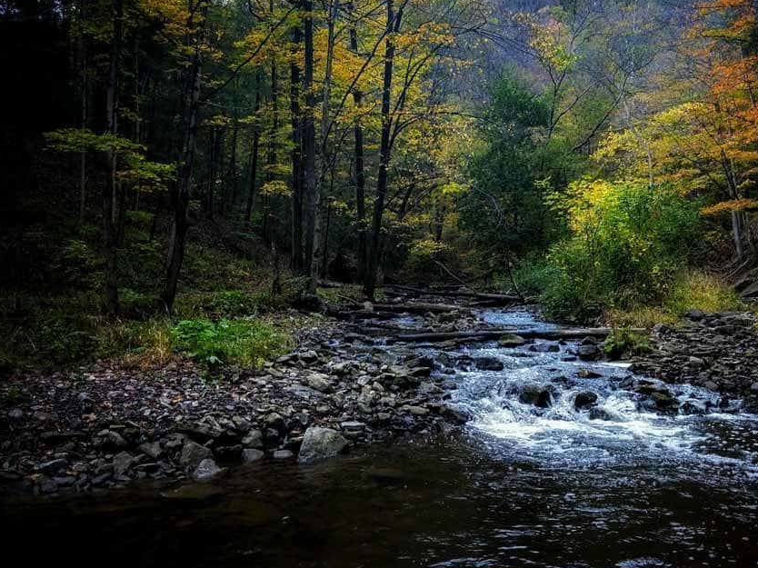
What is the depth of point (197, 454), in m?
5.191
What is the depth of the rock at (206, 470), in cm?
503.5
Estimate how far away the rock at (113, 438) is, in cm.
517.2
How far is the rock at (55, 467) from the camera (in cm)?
471.1
